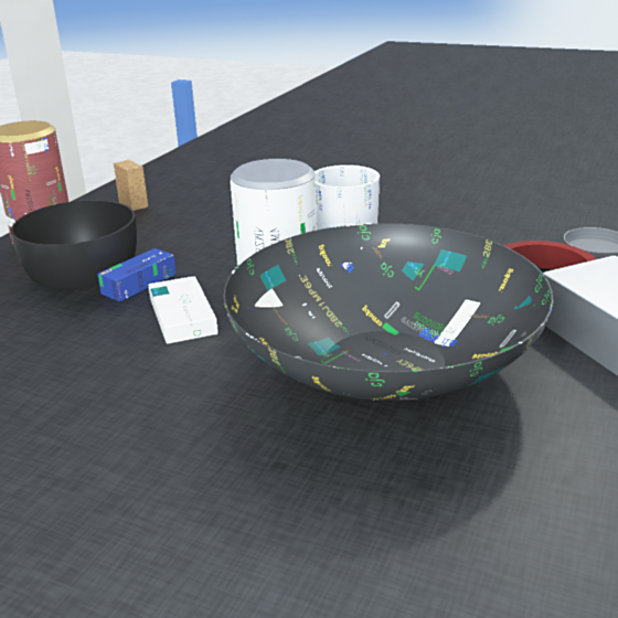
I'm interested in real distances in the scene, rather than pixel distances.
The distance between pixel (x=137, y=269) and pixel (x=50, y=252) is 8 cm.
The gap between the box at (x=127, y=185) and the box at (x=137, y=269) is 17 cm.
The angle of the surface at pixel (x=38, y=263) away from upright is 6 deg.
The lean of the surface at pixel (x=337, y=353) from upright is 90 deg.
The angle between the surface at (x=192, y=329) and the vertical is 0 deg.
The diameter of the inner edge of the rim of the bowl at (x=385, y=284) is 23 cm.
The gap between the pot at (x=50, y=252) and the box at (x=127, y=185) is 9 cm.
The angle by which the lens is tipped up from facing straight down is 62 deg.
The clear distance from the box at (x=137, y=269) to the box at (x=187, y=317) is 2 cm.
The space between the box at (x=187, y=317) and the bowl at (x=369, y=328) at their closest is 5 cm.
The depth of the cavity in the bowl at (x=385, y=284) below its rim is 7 cm.
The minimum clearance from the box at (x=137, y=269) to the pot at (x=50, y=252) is 1 cm.
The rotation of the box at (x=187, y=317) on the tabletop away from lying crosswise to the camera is 71 deg.
